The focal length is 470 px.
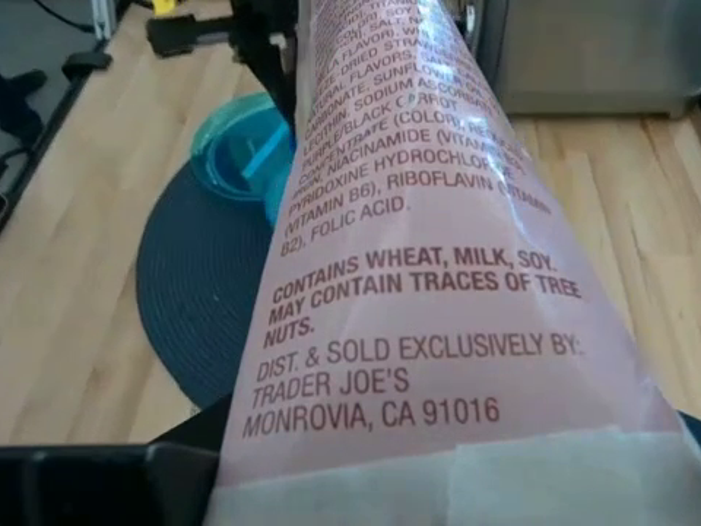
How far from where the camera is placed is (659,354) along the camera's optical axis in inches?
14.48

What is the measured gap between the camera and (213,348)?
1.316 ft

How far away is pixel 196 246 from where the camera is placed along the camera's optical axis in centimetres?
46.1

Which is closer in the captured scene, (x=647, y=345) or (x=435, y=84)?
(x=435, y=84)

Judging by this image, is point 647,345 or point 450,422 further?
point 647,345

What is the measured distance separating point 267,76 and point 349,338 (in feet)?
1.141

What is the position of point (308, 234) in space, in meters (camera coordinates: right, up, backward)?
(-0.007, 0.005, -0.078)

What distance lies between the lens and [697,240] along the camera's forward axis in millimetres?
419

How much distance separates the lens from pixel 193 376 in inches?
15.34

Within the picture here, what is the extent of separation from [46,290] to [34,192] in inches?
5.39

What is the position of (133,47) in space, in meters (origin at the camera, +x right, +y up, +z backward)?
(-0.298, 0.297, -0.667)

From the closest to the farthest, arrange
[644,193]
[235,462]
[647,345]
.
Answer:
[235,462] → [647,345] → [644,193]

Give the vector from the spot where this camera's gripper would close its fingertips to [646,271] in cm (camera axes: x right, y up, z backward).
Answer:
(24.8, 1.2, -29.8)

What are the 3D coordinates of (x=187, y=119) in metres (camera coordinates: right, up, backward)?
(-0.193, 0.171, -0.573)

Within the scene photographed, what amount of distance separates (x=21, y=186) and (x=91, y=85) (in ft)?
0.587

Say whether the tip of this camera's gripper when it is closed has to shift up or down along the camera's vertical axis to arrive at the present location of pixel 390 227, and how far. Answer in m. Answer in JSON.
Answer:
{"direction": "up", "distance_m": 0.024}

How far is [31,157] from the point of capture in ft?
1.796

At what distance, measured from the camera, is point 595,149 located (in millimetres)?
490

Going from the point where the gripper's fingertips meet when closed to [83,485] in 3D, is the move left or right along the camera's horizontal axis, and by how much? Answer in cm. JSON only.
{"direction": "left", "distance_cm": 3.6}

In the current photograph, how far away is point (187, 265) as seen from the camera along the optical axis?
0.450 m

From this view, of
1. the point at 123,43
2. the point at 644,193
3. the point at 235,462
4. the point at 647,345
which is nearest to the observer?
the point at 235,462

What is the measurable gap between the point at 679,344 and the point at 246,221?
1.318ft

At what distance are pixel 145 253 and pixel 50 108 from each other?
28.7cm

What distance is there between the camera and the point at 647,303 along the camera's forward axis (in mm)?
391

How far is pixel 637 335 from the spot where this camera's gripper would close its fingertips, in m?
0.353

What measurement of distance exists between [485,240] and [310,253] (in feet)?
0.089

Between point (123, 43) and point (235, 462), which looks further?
point (123, 43)
